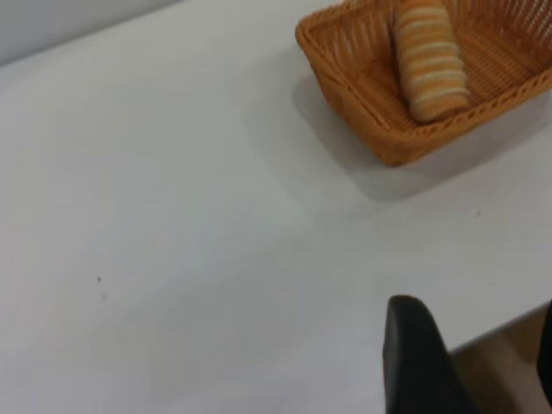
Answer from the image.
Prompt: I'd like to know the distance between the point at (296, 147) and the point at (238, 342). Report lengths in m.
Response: approx. 0.226m

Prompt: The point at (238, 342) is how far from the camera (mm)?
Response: approx. 467mm

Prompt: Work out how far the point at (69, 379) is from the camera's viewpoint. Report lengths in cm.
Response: approx. 46.4cm

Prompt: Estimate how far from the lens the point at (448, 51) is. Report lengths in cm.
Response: approx. 56.2cm

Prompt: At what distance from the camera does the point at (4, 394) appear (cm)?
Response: approx. 46.3cm

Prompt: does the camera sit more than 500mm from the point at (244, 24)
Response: yes

